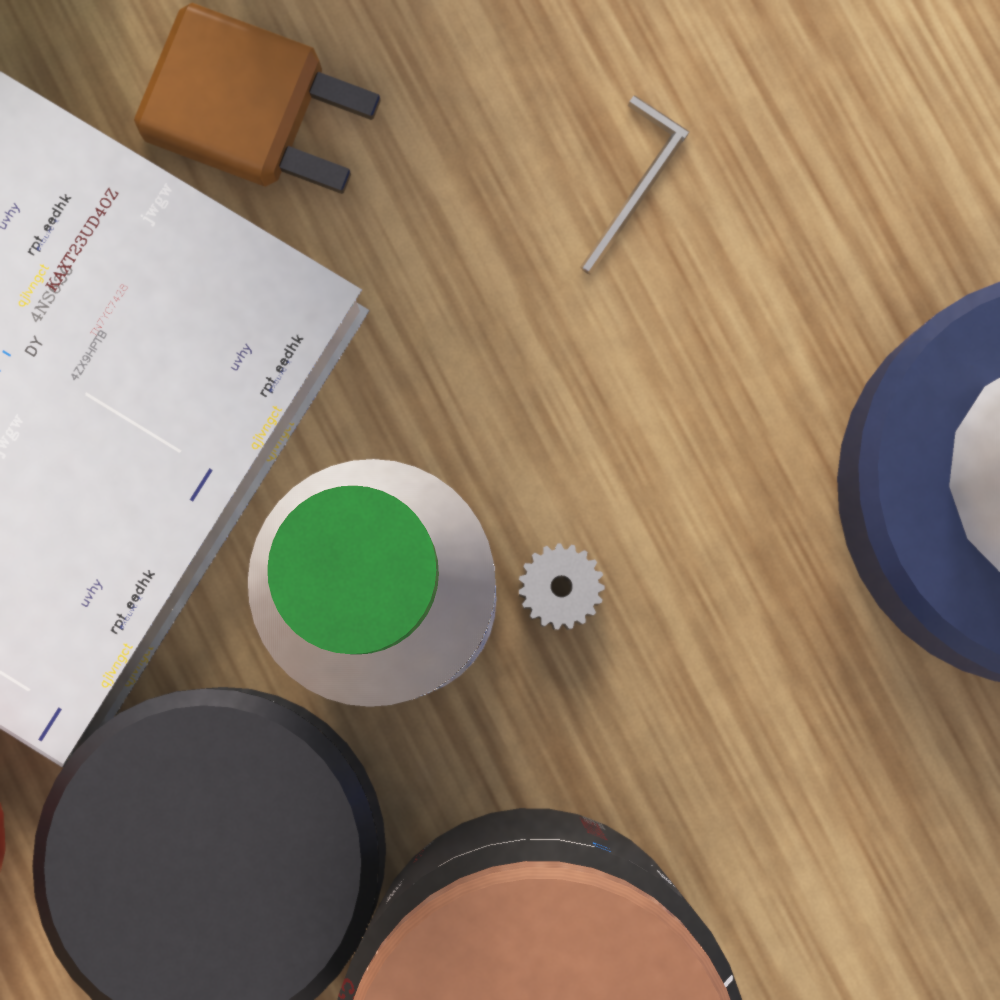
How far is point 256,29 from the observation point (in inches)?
17.85

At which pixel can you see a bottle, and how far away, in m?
[372, 583], 0.300 m

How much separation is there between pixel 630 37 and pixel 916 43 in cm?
7.9

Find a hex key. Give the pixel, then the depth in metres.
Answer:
(642, 184), 0.460 metres

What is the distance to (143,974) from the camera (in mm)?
408

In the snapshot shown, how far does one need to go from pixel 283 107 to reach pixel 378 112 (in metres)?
0.028

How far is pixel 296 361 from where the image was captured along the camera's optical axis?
43.1 centimetres

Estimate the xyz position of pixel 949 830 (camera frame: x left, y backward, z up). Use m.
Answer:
(-0.119, -0.446, -0.087)

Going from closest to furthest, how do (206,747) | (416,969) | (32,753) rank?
(416,969) < (206,747) < (32,753)

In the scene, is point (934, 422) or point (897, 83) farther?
point (897, 83)

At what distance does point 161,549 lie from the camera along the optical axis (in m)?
0.427

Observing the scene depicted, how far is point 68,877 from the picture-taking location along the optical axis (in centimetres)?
41.1

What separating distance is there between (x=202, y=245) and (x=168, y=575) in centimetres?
8.5

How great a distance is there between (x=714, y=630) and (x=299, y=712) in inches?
4.42

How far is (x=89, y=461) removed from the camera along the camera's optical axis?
42.9 cm

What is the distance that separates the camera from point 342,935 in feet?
1.343

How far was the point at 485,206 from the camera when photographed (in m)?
0.462

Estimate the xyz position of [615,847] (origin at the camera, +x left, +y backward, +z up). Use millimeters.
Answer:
(-26, -380, -78)

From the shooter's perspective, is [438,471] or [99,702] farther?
[438,471]
